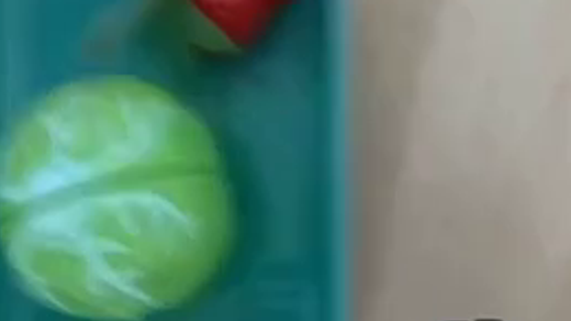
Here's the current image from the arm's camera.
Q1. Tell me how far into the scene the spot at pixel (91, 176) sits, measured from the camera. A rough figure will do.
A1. 15 cm

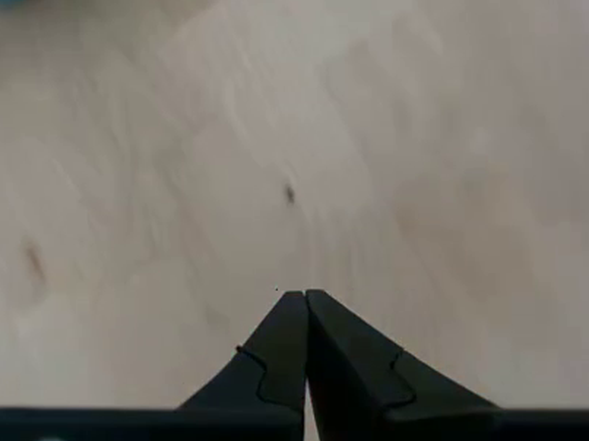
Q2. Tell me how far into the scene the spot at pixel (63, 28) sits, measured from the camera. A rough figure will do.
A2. 22 cm

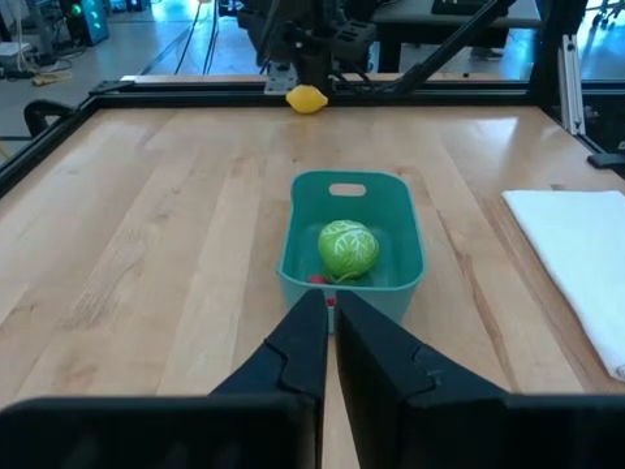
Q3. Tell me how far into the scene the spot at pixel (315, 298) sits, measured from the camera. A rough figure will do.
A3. 10 cm

